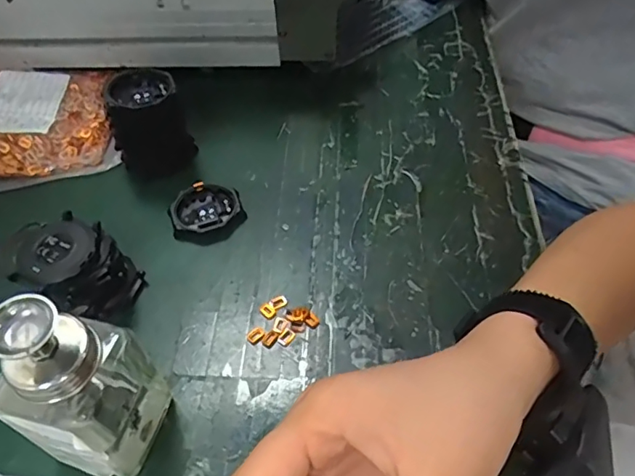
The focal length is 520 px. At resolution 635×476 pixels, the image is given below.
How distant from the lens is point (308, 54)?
0.46 metres

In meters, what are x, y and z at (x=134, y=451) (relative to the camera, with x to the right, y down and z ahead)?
(-0.097, 0.113, 0.274)

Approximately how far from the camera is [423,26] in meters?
0.55

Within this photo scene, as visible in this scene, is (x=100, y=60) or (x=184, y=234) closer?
(x=184, y=234)

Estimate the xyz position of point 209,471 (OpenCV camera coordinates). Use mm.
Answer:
(-59, 127, 281)

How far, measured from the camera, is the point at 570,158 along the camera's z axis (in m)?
0.59

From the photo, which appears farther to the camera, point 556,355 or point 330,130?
point 330,130

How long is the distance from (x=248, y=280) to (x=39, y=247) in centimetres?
13.1

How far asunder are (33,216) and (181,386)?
0.19 m

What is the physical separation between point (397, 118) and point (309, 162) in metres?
0.09

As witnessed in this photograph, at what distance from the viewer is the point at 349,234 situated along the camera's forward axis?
0.38 m

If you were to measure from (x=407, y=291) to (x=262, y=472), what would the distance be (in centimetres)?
19.6

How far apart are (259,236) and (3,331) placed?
7.95 inches

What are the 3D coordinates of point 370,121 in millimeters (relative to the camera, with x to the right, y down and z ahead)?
(47, -103, 462)

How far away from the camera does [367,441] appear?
179 mm

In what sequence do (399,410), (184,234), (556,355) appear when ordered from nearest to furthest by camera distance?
(399,410) → (556,355) → (184,234)

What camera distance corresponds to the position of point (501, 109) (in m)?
0.45

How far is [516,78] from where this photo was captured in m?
0.56

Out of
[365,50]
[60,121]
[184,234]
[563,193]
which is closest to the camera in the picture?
[184,234]

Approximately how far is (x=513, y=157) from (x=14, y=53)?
1.472ft

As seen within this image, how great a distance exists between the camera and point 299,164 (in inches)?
16.85

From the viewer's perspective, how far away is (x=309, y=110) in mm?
474

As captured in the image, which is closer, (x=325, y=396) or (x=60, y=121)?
(x=325, y=396)
